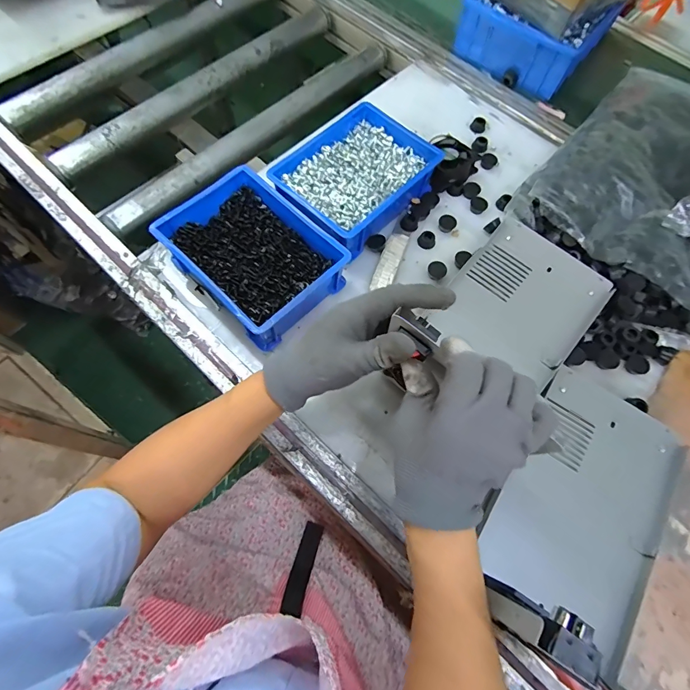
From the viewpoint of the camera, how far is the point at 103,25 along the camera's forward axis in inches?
28.45

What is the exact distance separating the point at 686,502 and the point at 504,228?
0.37 m

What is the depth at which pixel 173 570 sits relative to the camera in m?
0.43

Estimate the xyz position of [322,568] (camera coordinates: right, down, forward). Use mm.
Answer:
(-29, 291, 500)

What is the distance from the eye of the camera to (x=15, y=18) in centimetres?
70.6

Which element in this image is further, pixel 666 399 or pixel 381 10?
pixel 381 10

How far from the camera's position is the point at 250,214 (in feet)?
1.64

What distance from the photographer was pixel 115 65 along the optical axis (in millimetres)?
698

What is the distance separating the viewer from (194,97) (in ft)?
2.22

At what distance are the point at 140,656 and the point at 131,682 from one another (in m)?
0.02

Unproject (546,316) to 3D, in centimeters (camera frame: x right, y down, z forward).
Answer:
(24.2, -3.5, 46.1)

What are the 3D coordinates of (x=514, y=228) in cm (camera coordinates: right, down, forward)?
(21.9, -15.0, 49.6)

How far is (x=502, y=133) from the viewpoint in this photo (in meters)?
0.62

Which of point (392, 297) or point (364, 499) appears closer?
point (392, 297)

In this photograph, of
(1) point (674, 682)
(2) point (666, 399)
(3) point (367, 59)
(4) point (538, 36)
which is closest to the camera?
(1) point (674, 682)

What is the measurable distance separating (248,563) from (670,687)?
1.433 ft

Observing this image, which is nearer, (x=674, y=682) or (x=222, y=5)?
(x=674, y=682)

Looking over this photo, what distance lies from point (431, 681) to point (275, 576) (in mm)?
243

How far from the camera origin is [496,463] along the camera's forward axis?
0.812 ft

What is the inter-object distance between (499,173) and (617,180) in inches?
6.11

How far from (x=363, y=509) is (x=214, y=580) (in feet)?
0.62

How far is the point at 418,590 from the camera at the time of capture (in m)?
0.27

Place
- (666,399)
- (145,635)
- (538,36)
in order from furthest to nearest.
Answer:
(538,36)
(666,399)
(145,635)
